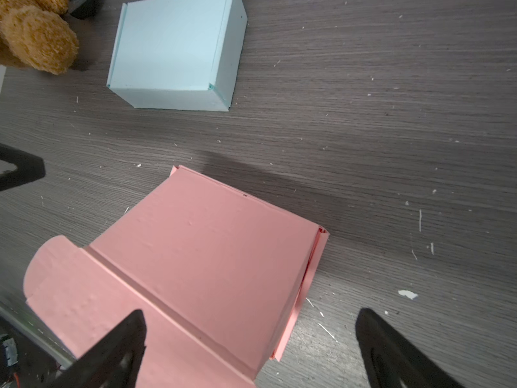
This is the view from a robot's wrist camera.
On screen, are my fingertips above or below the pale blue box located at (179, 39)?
below
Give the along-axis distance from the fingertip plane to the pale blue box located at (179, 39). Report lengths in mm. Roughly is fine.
about 216 mm
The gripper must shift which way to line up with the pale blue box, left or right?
left
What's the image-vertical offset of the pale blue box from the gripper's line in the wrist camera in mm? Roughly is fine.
123 mm up
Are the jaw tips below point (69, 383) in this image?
no
